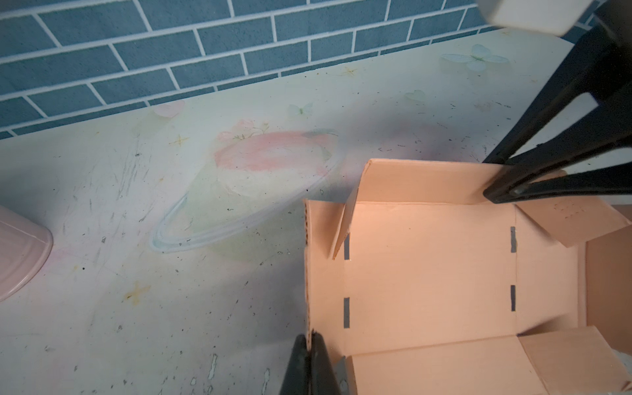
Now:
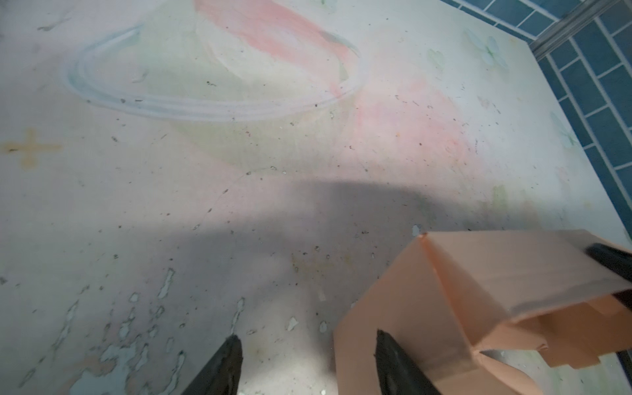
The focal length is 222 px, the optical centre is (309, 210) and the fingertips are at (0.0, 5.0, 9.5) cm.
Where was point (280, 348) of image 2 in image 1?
out of view
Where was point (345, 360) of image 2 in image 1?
out of view
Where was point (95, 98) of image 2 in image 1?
[166, 249]
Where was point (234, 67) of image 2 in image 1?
[243, 191]
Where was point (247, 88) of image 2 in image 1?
[254, 201]
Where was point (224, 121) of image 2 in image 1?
[241, 231]
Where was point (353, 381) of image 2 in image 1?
out of view
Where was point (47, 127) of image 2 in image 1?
[143, 277]
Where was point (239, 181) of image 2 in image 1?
[255, 272]
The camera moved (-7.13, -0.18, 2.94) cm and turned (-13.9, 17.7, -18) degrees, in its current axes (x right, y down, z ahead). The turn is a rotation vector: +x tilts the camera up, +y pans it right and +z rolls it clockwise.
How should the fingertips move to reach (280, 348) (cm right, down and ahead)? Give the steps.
Match in image 1: out of view, so can't triangulate
Depth: about 14.4 cm
Right of the camera: about -1.8 cm
Down from the camera: about 8.3 cm
Offset = (right, down, depth) - fingertips = (-1.8, 8.3, 14.4) - (0.0, 5.0, 9.5) = (-1.8, 3.3, 4.9) cm
Between the fingers? no
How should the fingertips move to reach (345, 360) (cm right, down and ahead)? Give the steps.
Match in image 1: out of view, so can't triangulate
Depth: about 13.7 cm
Right of the camera: about 2.2 cm
Down from the camera: about 8.6 cm
Offset = (right, down, depth) - fingertips = (2.2, 8.6, 13.7) - (0.0, 5.0, 9.5) = (2.2, 3.6, 4.2) cm
Between the fingers? no
